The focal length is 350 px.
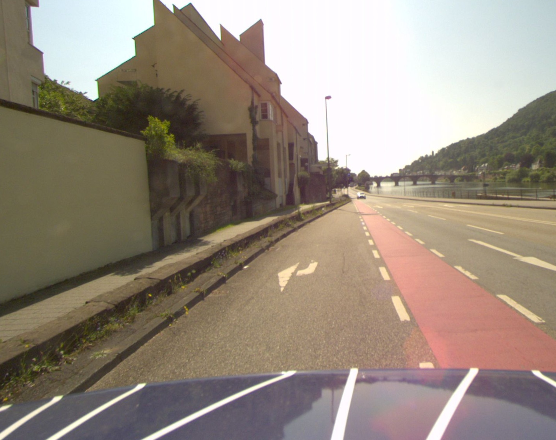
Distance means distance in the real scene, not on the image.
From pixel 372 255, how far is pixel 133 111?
19.2 meters

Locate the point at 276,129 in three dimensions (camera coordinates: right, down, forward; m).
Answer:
(0.15, -7.61, 29.94)

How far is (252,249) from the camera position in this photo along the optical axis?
33.6ft

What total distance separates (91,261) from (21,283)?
64.3 inches

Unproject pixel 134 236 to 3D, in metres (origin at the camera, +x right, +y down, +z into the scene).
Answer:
(-3.23, 0.35, 9.49)

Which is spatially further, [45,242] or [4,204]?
[45,242]

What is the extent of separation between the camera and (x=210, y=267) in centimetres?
759

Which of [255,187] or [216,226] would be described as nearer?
[216,226]

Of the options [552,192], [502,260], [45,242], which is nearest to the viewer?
[45,242]

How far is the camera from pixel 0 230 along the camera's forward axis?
19.4ft

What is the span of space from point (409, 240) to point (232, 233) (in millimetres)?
6843

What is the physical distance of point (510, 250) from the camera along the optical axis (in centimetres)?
831

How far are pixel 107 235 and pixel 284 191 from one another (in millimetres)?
25138

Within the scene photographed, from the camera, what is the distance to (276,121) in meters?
31.0

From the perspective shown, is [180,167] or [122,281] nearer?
[122,281]

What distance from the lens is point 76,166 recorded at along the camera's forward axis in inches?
294

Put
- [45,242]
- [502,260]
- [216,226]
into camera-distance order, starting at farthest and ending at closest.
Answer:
1. [216,226]
2. [502,260]
3. [45,242]

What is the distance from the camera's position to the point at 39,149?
6.60 metres

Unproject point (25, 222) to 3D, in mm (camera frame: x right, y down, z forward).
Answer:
(-3651, -1, 6346)

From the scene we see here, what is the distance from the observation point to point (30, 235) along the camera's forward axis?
6.43m

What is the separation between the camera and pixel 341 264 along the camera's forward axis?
26.5 ft

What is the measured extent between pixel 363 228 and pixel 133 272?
9351mm

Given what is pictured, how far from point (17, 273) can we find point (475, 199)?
41189mm
